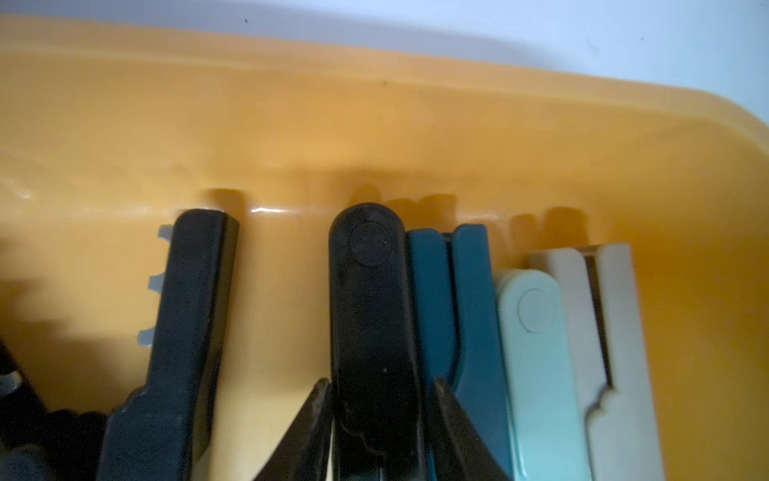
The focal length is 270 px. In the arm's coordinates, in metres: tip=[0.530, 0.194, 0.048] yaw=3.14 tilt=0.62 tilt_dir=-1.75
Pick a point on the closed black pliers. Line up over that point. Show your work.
Closed black pliers: pixel (370, 312)
Where the gripper would land: (384, 391)
Gap right in the picture ≈ -0.005 m
Gap up in the picture ≈ 0.025 m
Picture right, in the arm's axes = (cos(yaw), sin(yaw)) = (cos(3.14), sin(3.14)) = (-1.000, 0.002)
Picture up, in the arm's axes = (-sin(yaw), cos(yaw)) = (-0.002, -1.000)
Move = gap right · picture right + gap up · picture up = -0.005 · (-1.000, 0.002) + 0.025 · (-0.002, -1.000) = (0.005, -0.025) m
Target = tip + move = (0.530, 0.194) + (0.005, -0.025) = (0.535, 0.169) m
Length of the move = √(0.005² + (-0.025)²) = 0.025 m
Lined up to begin with (within 0.02 m)? 0.025 ≥ 0.02, so no
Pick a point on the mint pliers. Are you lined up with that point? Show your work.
Mint pliers: pixel (537, 354)
Where the gripper would land: (384, 391)
Gap right in the picture ≈ 0.062 m
Gap up in the picture ≈ 0.009 m
Picture right, in the arm's axes = (cos(yaw), sin(yaw)) = (cos(3.14), sin(3.14)) = (-1.000, 0.002)
Picture up, in the arm's axes = (-sin(yaw), cos(yaw)) = (-0.002, -1.000)
Move = gap right · picture right + gap up · picture up = 0.062 · (-1.000, 0.002) + 0.009 · (-0.002, -1.000) = (-0.062, -0.009) m
Target = tip + move = (0.530, 0.194) + (-0.062, -0.009) = (0.468, 0.185) m
Length of the move = √((-0.062)² + (-0.009)²) = 0.063 m
Lined up (within 0.02 m)? 0.063 ≥ 0.02, so no
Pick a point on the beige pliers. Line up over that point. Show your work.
Beige pliers: pixel (611, 316)
Where the gripper would land: (384, 391)
Gap right in the picture ≈ 0.099 m
Gap up in the picture ≈ 0.022 m
Picture right, in the arm's axes = (cos(yaw), sin(yaw)) = (cos(3.14), sin(3.14)) = (-1.000, 0.002)
Picture up, in the arm's axes = (-sin(yaw), cos(yaw)) = (-0.002, -1.000)
Move = gap right · picture right + gap up · picture up = 0.099 · (-1.000, 0.002) + 0.022 · (-0.002, -1.000) = (-0.099, -0.022) m
Target = tip + move = (0.530, 0.194) + (-0.099, -0.022) = (0.431, 0.172) m
Length of the move = √((-0.099)² + (-0.022)²) = 0.101 m
Lined up to begin with (within 0.02 m)? 0.101 ≥ 0.02, so no
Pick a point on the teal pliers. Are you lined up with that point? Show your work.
Teal pliers: pixel (454, 300)
Where the gripper would land: (384, 391)
Gap right in the picture ≈ 0.029 m
Gap up in the picture ≈ 0.029 m
Picture right, in the arm's axes = (cos(yaw), sin(yaw)) = (cos(3.14), sin(3.14)) = (-1.000, 0.002)
Picture up, in the arm's axes = (-sin(yaw), cos(yaw)) = (-0.002, -1.000)
Move = gap right · picture right + gap up · picture up = 0.029 · (-1.000, 0.002) + 0.029 · (-0.002, -1.000) = (-0.029, -0.029) m
Target = tip + move = (0.530, 0.194) + (-0.029, -0.029) = (0.501, 0.165) m
Length of the move = √((-0.029)² + (-0.029)²) = 0.041 m
Lined up (within 0.02 m)? 0.041 ≥ 0.02, so no
